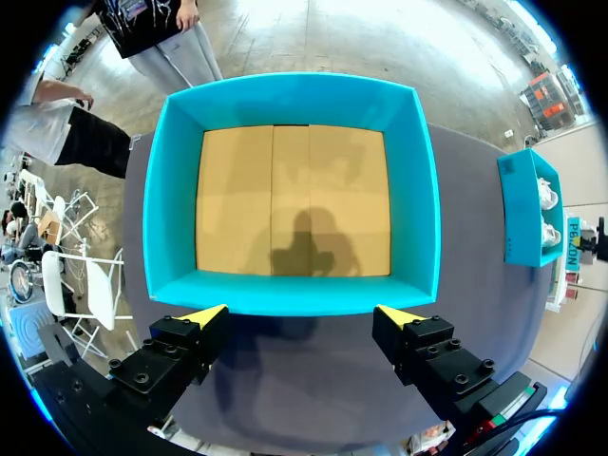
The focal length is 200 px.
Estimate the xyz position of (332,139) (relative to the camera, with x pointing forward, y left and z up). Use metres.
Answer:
(0.336, -0.056, 0.171)

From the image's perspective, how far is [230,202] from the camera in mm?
336

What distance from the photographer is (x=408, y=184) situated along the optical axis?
0.883 feet

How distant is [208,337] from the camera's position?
0.08 meters

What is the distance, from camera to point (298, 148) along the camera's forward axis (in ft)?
1.10

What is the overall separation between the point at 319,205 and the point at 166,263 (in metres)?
0.26

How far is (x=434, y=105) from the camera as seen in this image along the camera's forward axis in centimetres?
111.6

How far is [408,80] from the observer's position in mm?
1118

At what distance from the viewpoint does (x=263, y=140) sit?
0.34m

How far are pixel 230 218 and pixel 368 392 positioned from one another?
1.603 feet

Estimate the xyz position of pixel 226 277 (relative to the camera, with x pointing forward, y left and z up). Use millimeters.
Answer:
(305, 123, -73)

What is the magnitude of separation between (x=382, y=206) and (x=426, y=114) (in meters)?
1.41

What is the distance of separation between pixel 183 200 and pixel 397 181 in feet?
1.18

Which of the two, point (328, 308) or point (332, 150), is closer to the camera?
point (328, 308)

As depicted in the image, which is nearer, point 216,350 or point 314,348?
point 216,350

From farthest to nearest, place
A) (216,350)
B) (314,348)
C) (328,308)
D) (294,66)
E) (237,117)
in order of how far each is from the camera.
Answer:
(294,66) → (314,348) → (237,117) → (328,308) → (216,350)

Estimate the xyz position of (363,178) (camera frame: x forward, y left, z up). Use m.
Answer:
(0.337, -0.108, 0.097)

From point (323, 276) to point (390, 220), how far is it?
0.16 meters

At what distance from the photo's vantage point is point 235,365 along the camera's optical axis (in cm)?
34.1

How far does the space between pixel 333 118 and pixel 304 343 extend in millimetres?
417

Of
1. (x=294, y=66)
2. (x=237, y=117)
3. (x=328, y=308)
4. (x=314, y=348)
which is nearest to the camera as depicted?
(x=328, y=308)

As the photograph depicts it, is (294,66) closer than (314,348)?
No

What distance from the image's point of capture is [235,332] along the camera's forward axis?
0.34 meters
